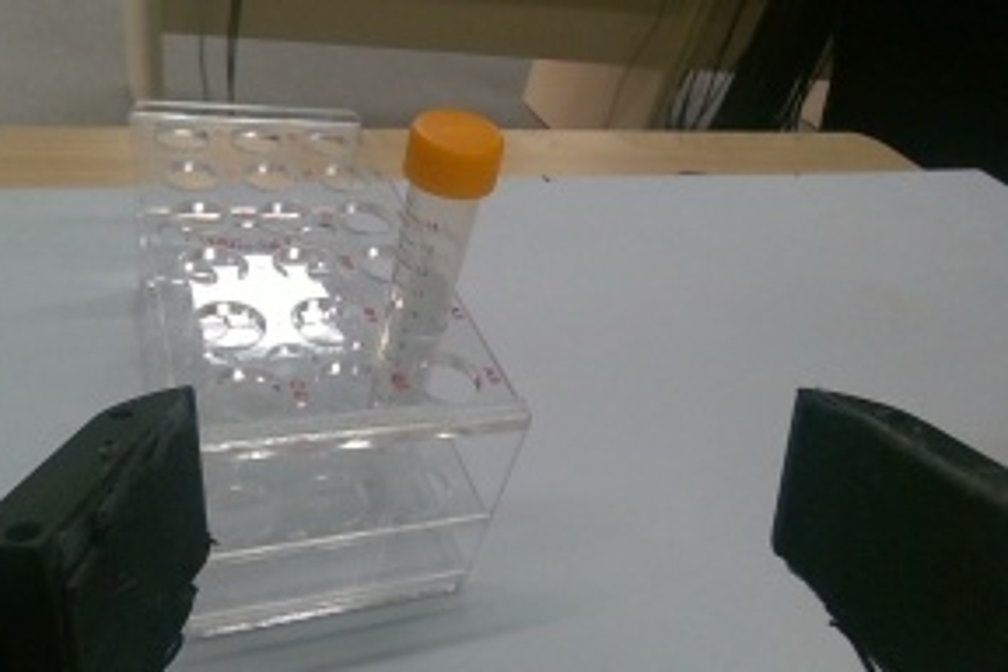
(1) How wide is the orange cap from the gripper's point of view, in cm? A rough figure will do. Write numbers in words.
Solution: two centimetres
(2) Tell me how far into the scene the orange cap sits, measured from the camera. Answer in cm. A rough figure will do. Write numbers in words.
Solution: sixteen centimetres
